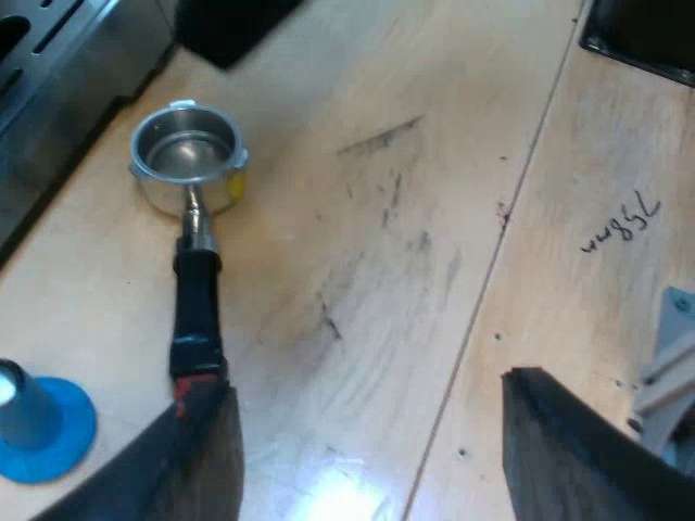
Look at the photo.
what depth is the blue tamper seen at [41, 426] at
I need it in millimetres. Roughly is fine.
About 284 millimeters from the camera.
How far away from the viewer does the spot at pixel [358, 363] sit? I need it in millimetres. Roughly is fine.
Maybe 353 millimeters.
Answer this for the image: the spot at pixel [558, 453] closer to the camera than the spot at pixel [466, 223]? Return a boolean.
true
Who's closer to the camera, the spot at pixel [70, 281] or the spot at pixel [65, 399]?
The closer one is the spot at pixel [65, 399].
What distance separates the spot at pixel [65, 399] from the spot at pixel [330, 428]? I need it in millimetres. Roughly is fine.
About 126 millimeters, straight-line.
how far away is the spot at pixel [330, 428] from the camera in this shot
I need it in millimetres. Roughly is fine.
Maybe 334 millimeters.
